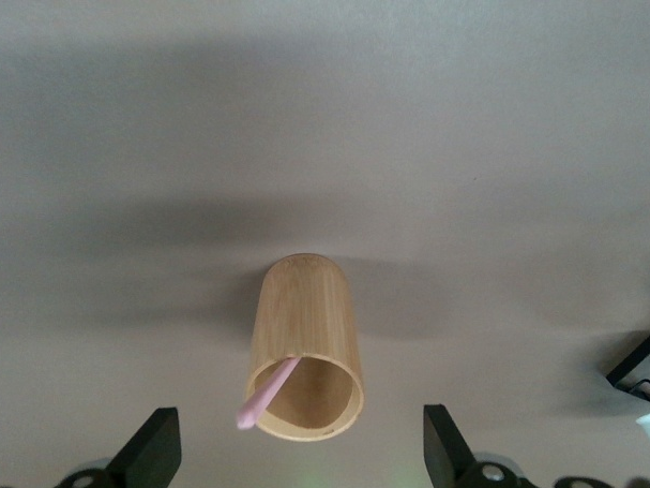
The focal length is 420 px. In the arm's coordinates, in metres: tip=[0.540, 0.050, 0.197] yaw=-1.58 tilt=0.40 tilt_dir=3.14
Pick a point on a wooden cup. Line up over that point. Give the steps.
Wooden cup: at (304, 313)
Spot straight below the gripper: (312, 211)
Error right in the picture ≈ -0.005 m
Error up in the picture ≈ -0.042 m
Picture right, in the arm's axes = (cos(yaw), sin(yaw)) = (cos(-1.58), sin(-1.58)) = (-0.009, -1.000)
Picture up, in the arm's axes = (-sin(yaw), cos(yaw)) = (1.000, -0.009)
Move = error right × picture right + error up × picture up = -0.005 × (-0.009, -1.000) + (-0.042) × (1.000, -0.009) = (-0.042, 0.005) m
Target = tip + move = (0.540, 0.050) + (-0.042, 0.005) = (0.498, 0.055) m
Length of the move = √((-0.042)² + 0.005²) = 0.042 m
Already lined up (within 0.02 m)? 0.042 ≥ 0.02, so no
